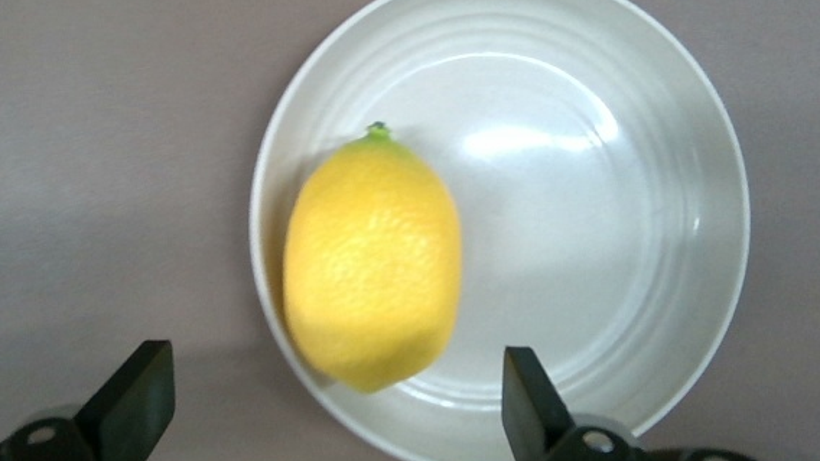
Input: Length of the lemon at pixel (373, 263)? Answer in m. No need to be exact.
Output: It's about 0.09 m long.
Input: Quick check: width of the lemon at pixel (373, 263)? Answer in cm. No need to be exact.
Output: Around 6 cm across.
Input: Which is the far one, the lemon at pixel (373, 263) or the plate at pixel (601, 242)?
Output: The plate is further away.
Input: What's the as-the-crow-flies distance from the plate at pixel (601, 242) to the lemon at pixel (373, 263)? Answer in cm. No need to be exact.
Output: ~12 cm
